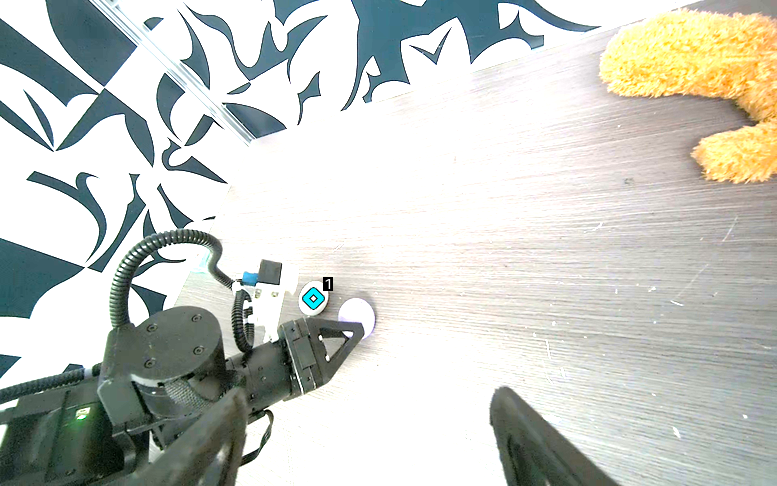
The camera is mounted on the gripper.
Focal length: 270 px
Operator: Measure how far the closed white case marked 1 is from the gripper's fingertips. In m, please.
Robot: about 0.329 m
